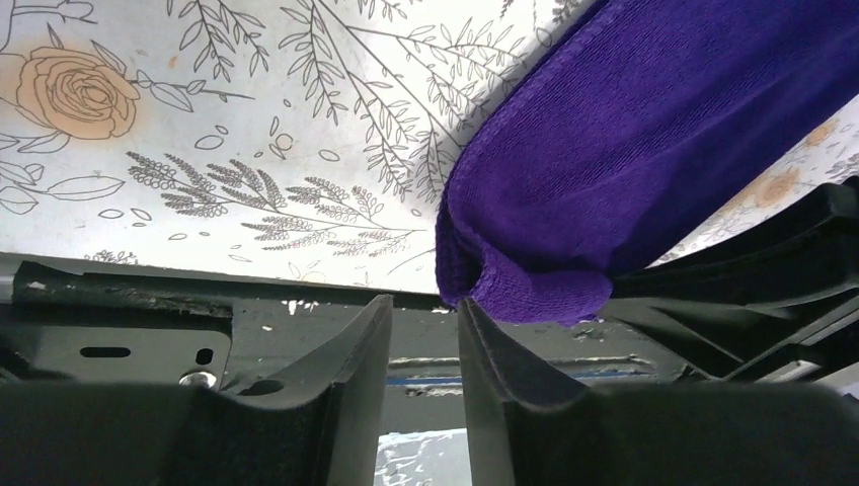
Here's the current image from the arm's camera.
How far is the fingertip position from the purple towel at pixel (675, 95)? I estimate 140 mm.
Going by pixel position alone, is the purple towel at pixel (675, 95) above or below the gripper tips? In the 2D image, the purple towel at pixel (675, 95) is above the gripper tips.
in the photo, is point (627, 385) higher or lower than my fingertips Point (627, 385) is lower in the photo.
